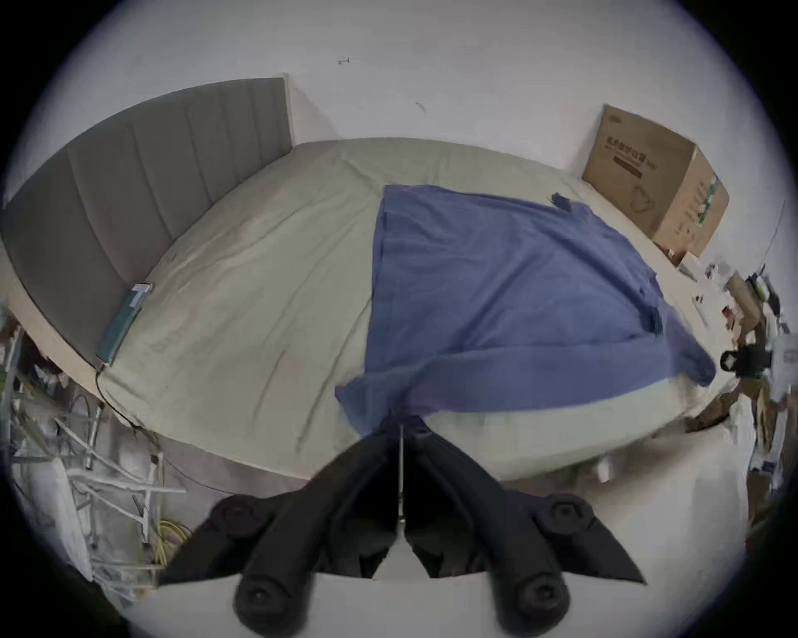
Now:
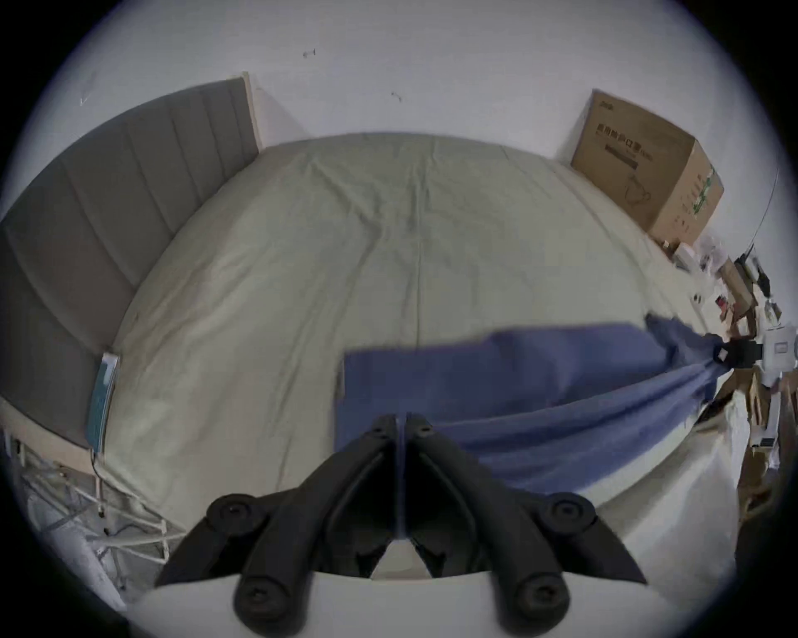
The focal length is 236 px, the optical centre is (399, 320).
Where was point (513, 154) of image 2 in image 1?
[526, 163]
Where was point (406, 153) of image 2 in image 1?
[425, 154]
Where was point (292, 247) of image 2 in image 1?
[320, 212]
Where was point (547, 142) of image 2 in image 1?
[558, 155]
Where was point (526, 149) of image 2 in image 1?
[539, 161]
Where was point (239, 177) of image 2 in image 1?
[274, 164]
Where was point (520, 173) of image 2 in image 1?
[528, 178]
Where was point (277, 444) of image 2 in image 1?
[284, 340]
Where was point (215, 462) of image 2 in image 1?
[223, 356]
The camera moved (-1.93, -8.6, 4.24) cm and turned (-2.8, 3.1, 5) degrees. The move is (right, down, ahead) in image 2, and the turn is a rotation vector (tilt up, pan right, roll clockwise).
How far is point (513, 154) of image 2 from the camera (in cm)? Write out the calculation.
In image 1: (526, 163)
Lens distortion: too large to triangulate
Depth by eye ≈ 71.6 cm
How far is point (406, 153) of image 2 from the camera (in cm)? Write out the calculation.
In image 1: (425, 154)
Lens distortion: too large to triangulate
Depth by eye ≈ 57.4 cm
